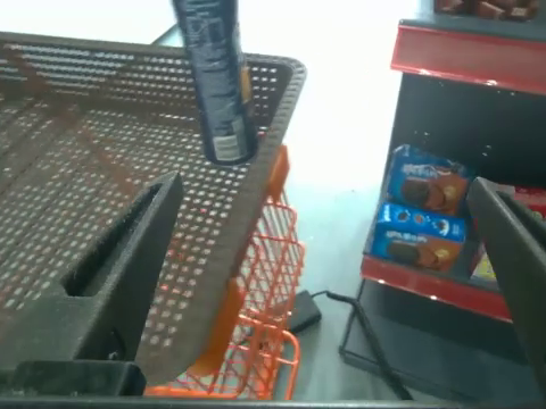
Input: Need the farther of the spot at pixel [236, 101] and the spot at pixel [395, 232] from the camera.
(1) the spot at pixel [236, 101] (2) the spot at pixel [395, 232]
Output: 2
Input: Which has the larger distance to the camera, the blue chip can @ [213, 80] or the spot at pixel [443, 277]?
(1) the blue chip can @ [213, 80] (2) the spot at pixel [443, 277]
Output: 2
Input: quick q: the spot at pixel [188, 93] under 100 centimetres from the cam?
(1) No (2) Yes
Output: 2
